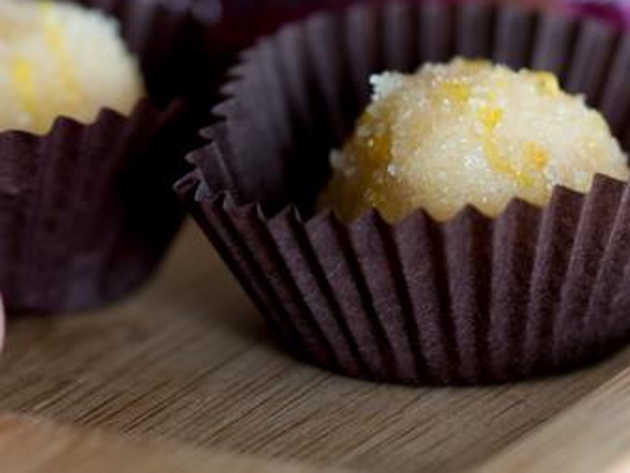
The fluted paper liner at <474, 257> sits thirty-two centimetres from the camera.
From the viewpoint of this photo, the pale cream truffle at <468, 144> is thirty-three centimetres away.
